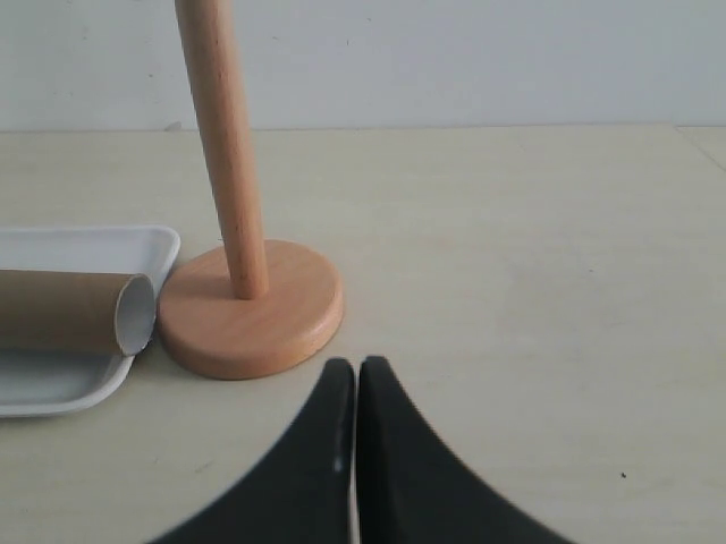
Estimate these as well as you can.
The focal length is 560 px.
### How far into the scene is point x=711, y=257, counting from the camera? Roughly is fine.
18 inches.

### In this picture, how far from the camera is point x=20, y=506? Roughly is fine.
11 inches.

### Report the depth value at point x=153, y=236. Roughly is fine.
19 inches.

